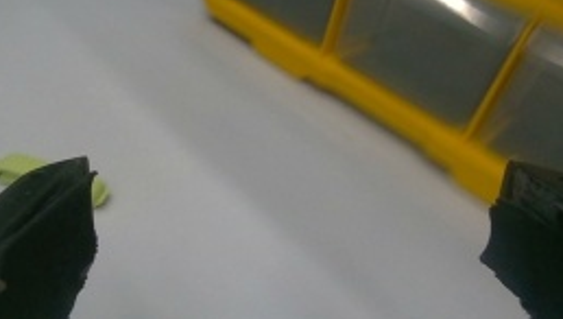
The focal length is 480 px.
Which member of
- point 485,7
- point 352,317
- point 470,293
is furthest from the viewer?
point 485,7

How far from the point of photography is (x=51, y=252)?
0.073 metres

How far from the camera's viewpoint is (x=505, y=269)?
0.092m

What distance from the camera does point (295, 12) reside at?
0.371 meters

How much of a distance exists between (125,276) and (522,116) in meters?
0.234

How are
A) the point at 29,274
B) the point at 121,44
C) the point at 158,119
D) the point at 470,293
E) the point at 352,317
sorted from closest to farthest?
the point at 29,274 < the point at 352,317 < the point at 470,293 < the point at 158,119 < the point at 121,44

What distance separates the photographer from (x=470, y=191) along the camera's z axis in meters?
0.307

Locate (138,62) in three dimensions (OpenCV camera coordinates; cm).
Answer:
(-10.8, -7.3, 34.9)

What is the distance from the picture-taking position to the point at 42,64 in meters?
0.321

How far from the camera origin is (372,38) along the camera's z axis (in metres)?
0.334

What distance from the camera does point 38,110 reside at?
281mm

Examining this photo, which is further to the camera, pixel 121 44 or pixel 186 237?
pixel 121 44

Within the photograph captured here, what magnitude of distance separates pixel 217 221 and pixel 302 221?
46mm

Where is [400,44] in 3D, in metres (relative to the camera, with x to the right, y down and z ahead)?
(0.078, -0.076, 0.321)

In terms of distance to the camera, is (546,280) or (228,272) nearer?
(546,280)

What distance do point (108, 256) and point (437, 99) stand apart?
0.734 feet

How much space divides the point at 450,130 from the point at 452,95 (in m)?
0.023

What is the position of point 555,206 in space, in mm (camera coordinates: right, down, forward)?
(44, 8, 80)

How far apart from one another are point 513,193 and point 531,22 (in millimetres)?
205

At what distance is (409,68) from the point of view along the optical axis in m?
0.323

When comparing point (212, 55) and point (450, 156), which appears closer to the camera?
point (450, 156)

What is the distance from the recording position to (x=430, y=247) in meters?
0.263

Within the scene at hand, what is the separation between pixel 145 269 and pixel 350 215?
0.117 m
